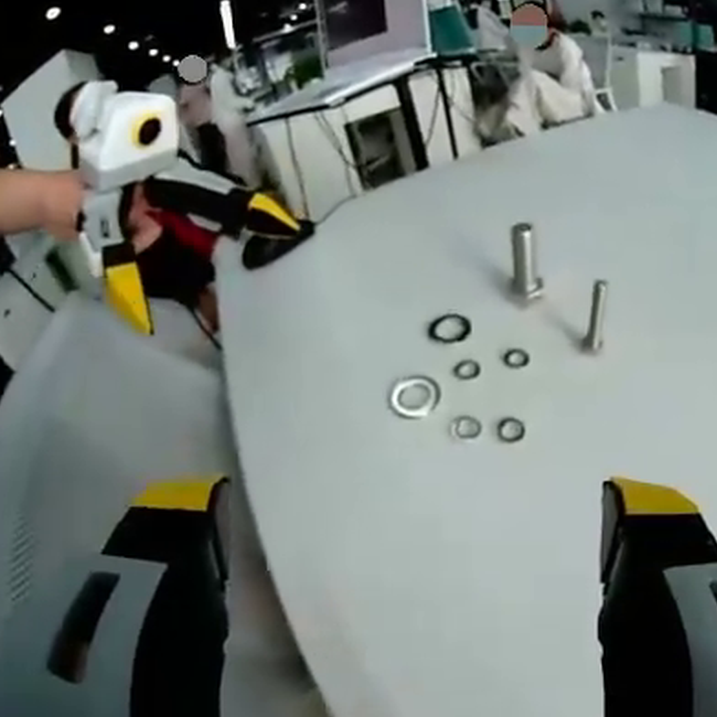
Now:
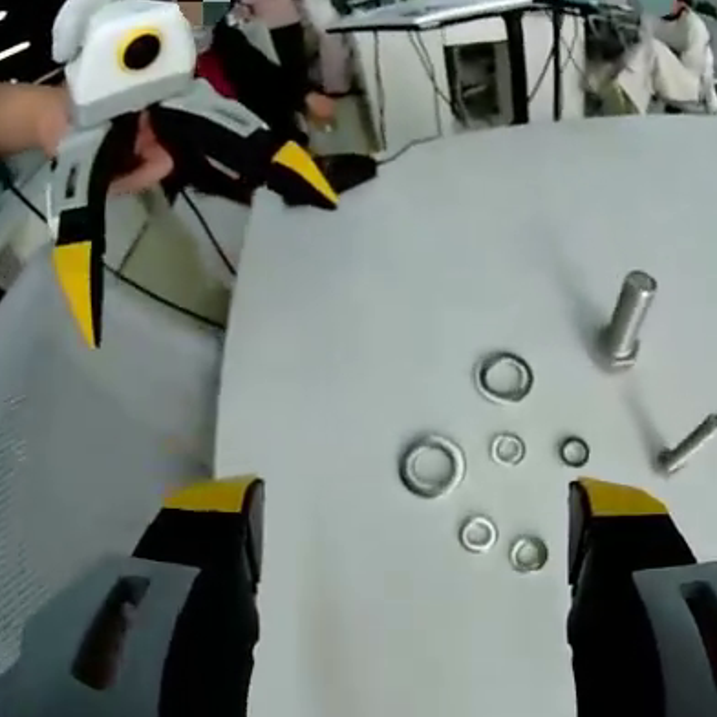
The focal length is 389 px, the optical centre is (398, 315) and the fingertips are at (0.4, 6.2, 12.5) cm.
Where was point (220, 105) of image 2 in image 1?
[199, 174]
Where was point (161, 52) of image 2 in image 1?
[161, 131]
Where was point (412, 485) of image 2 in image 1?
[400, 413]
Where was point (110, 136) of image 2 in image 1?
[122, 200]
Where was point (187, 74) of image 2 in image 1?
[175, 151]
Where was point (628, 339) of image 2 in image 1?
[530, 275]
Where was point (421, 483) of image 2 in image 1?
[407, 410]
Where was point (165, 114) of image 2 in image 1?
[158, 185]
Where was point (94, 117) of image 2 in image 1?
[111, 183]
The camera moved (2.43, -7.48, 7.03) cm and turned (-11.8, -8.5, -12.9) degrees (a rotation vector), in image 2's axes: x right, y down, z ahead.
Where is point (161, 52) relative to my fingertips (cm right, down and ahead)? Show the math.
Match in image 1: (161, 131)
Lens distortion: too large to triangulate
Depth by eye ~ 13.9 cm
Right of the camera ~ -12.4 cm
Down from the camera ~ -13.8 cm
Offset = (right, down, depth) - fingertips = (-12.4, -13.8, 13.9) - (0.4, 6.2, 12.5) = (-12.8, -20.0, 1.4) cm
Between the fingers? no
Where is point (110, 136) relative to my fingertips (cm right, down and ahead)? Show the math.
Match in image 1: (122, 200)
Lens distortion: too large to triangulate
Depth by eye ~ 15.7 cm
Right of the camera ~ -16.3 cm
Down from the camera ~ -10.1 cm
Offset = (right, down, depth) - fingertips = (-16.3, -10.1, 15.7) - (0.4, 6.2, 12.5) = (-16.7, -16.3, 3.2) cm
Between the fingers? no
